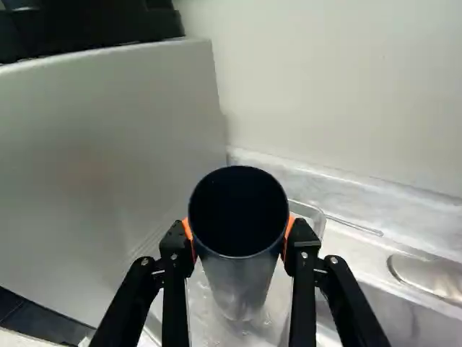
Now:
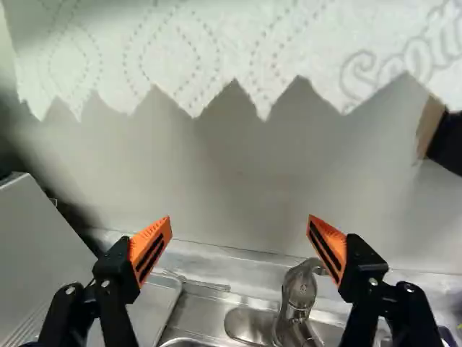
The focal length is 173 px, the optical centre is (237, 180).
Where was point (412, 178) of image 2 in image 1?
out of view
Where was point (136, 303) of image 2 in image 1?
hidden
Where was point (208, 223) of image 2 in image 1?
[393, 142]
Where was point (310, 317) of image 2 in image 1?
out of view
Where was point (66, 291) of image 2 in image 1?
on the gripper
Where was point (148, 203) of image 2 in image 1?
[314, 109]
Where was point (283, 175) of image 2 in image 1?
out of view
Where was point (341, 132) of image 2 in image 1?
out of view
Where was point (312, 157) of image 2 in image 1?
out of view
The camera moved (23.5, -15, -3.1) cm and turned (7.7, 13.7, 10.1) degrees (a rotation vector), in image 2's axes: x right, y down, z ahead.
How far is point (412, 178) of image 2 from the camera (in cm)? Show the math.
Same point in image 1: out of view, so can't triangulate
Depth by eye ≈ 23.6 cm
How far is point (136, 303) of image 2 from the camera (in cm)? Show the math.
Same point in image 1: hidden, so can't triangulate
Depth by eye ≈ 40.4 cm
